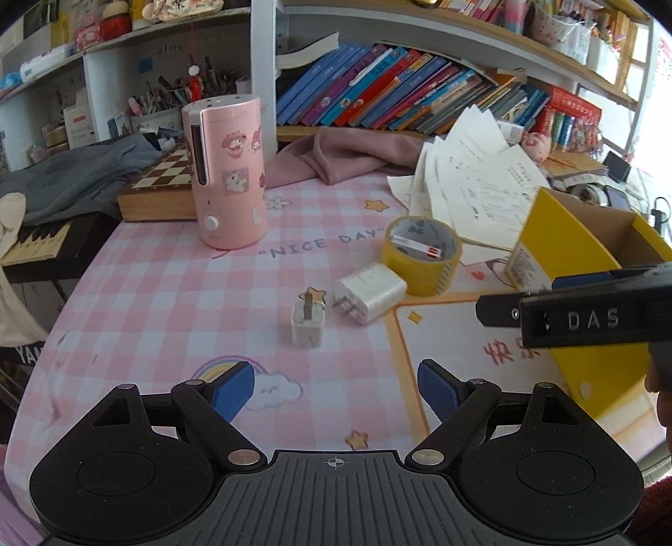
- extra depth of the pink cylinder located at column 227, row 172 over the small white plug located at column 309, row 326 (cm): 4.1
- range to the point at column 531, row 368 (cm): 25.0
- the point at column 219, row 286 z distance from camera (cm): 30.3
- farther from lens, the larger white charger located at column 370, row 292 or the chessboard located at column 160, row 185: chessboard
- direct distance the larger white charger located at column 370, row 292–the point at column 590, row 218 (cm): 31.1
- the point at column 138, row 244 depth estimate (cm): 34.8
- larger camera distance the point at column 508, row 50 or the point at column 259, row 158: point at column 508, row 50
